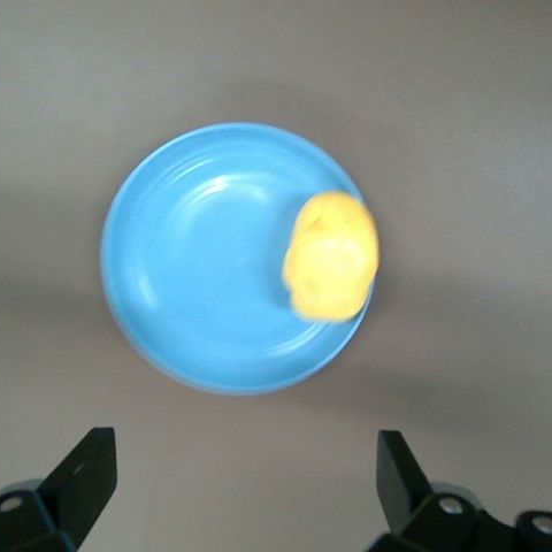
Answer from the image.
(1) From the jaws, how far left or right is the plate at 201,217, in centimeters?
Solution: That's 4.7 cm to the left.
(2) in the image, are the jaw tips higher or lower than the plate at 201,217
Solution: In the image, the jaw tips appear lower than the plate at 201,217.
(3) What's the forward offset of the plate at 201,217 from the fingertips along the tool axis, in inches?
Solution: The plate at 201,217 is 7.3 in ahead.
